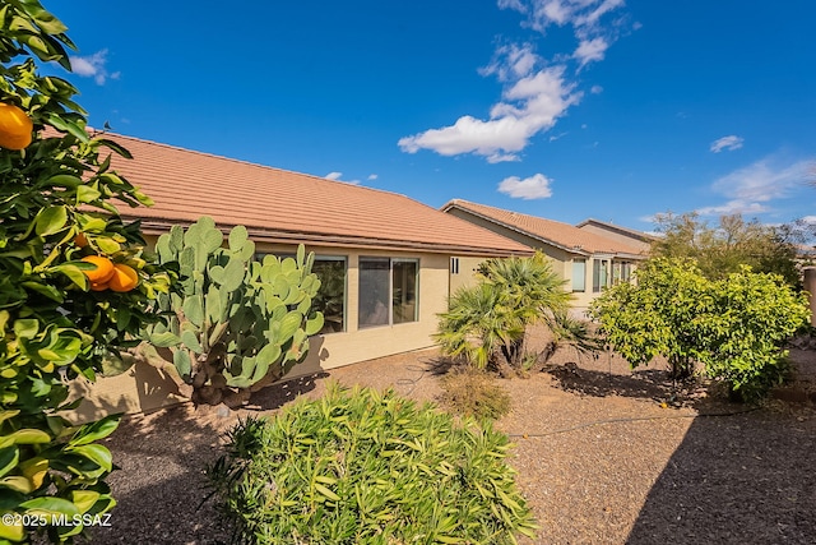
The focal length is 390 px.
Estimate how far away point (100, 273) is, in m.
1.315
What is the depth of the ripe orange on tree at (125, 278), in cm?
142.3
